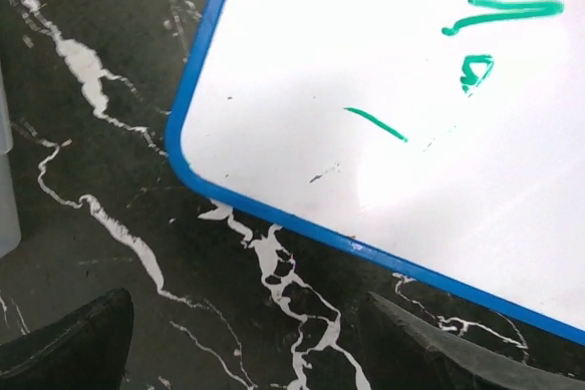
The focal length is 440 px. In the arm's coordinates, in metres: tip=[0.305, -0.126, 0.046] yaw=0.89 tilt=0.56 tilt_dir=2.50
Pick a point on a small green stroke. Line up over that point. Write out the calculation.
Small green stroke: at (386, 127)
Spot straight below the gripper: (246, 265)
Gap right in the picture: about 0.051 m
Gap up in the picture: about 0.054 m
Picture right, in the arm's axes = (cos(yaw), sin(yaw)) = (cos(0.89), sin(0.89)) = (0.629, 0.777)
Picture up, in the arm's axes = (-sin(yaw), cos(yaw)) = (-0.777, 0.629)
Move = gap right * picture right + gap up * picture up = 0.051 * (0.629, 0.777) + 0.054 * (-0.777, 0.629) = (-0.010, 0.074) m
Goal = tip + move = (0.305, -0.126) + (-0.010, 0.074) = (0.295, -0.052) m
Distance to move = sqrt((-0.010)^2 + 0.074^2) = 0.075 m
Lined up already (within 0.02 m)? 0.075 >= 0.02, so no
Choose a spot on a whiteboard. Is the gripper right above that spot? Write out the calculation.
Whiteboard: at (445, 132)
Spot straight below the gripper: (246, 265)
Gap right in the picture: about 0.072 m
Gap up in the picture: about 0.054 m
Picture right, in the arm's axes = (cos(yaw), sin(yaw)) = (cos(0.89), sin(0.89)) = (0.629, 0.777)
Picture up, in the arm's axes = (-sin(yaw), cos(yaw)) = (-0.777, 0.629)
Move = gap right * picture right + gap up * picture up = 0.072 * (0.629, 0.777) + 0.054 * (-0.777, 0.629) = (0.003, 0.090) m
Goal = tip + move = (0.305, -0.126) + (0.003, 0.090) = (0.308, -0.036) m
Distance to move = sqrt(0.003^2 + 0.090^2) = 0.090 m
Lined up (within 0.02 m)? 0.090 >= 0.02, so no
